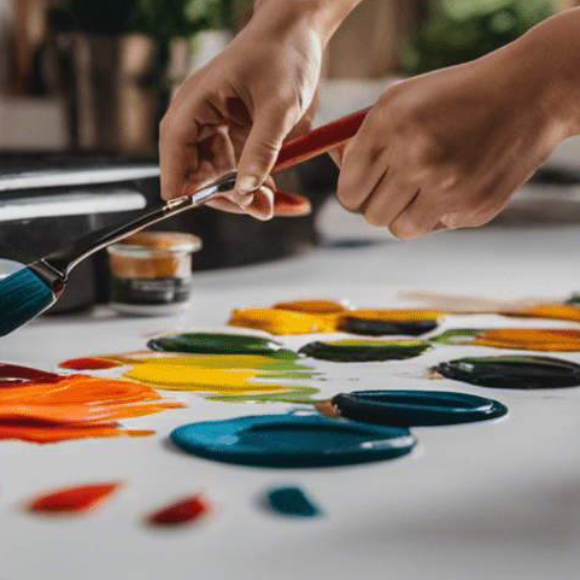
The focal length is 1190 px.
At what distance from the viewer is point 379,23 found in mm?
2539

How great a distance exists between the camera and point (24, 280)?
0.80 m

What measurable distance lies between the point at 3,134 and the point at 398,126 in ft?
3.86

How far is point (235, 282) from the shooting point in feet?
4.10

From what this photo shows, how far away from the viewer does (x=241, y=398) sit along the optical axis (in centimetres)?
73

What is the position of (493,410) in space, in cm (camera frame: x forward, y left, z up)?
(70, -12, -7)

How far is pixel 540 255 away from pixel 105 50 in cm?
65

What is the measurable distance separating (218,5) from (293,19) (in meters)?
0.84

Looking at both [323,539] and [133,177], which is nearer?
[323,539]

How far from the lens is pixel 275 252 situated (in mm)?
1407

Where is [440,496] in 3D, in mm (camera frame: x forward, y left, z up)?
(547, -68, -93)

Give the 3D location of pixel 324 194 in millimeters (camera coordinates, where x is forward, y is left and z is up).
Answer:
(1575, -46, 127)

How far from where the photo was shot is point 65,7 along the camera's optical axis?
168 cm

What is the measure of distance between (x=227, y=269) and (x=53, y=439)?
717 millimetres

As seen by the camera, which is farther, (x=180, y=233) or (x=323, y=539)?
(x=180, y=233)

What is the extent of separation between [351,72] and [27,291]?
186 centimetres

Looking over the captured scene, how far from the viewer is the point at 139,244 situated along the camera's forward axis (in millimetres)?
1037

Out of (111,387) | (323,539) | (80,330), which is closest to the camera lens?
(323,539)

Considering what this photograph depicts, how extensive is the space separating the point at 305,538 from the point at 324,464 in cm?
10

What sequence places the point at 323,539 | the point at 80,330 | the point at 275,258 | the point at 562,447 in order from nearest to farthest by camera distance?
the point at 323,539, the point at 562,447, the point at 80,330, the point at 275,258

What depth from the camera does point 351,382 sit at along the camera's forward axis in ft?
2.54

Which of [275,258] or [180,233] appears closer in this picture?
[180,233]

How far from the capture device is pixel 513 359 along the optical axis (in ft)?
2.76
